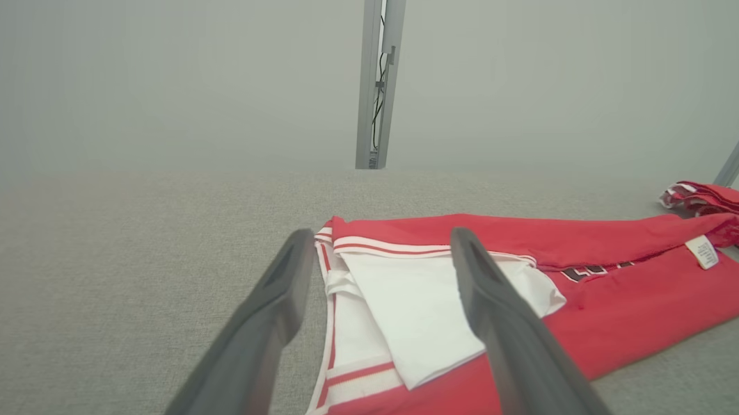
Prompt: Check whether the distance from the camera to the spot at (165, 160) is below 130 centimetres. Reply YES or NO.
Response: YES

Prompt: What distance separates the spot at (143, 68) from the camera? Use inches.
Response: 23.7 inches

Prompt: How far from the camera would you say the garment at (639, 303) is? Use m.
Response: 0.261 metres

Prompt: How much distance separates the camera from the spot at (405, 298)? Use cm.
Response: 22.9 centimetres

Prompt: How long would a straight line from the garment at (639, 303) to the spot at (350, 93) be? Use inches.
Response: 22.8 inches

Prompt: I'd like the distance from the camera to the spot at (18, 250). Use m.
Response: 0.289 metres

